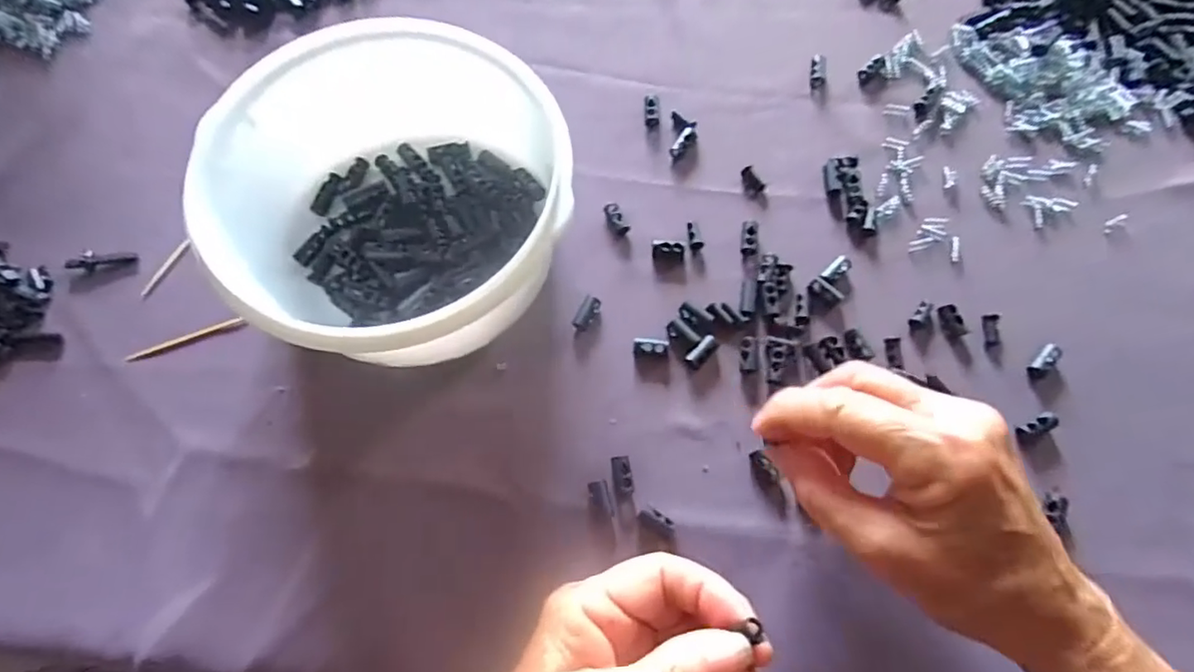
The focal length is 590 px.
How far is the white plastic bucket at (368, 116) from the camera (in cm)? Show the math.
Opposite edges: (182, 191), (574, 193)
Actual size ≈ 19.3 cm
Size in the image = √((574 - 182)² + (193 - 191)²) = 392 px
Depth = focal length · actual size / size in the image = 590 · 19.3 / 392 = 29.0 cm
